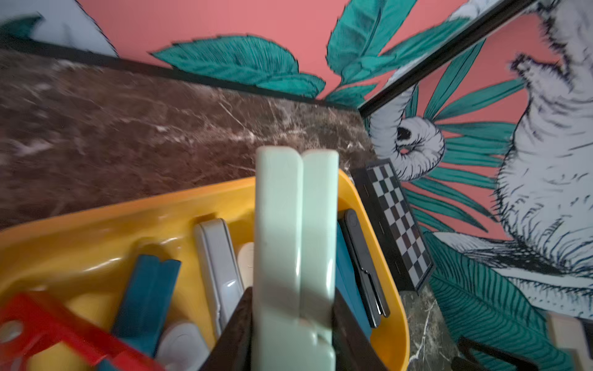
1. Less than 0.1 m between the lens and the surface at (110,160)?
No
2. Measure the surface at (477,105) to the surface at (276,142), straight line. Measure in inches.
Roughly 18.5 in
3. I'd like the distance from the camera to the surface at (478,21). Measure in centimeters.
Roughly 43.5 cm
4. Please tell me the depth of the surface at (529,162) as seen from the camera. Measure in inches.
Roughly 16.5 in
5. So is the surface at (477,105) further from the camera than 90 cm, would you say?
No
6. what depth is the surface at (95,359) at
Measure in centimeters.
Roughly 12.1 cm
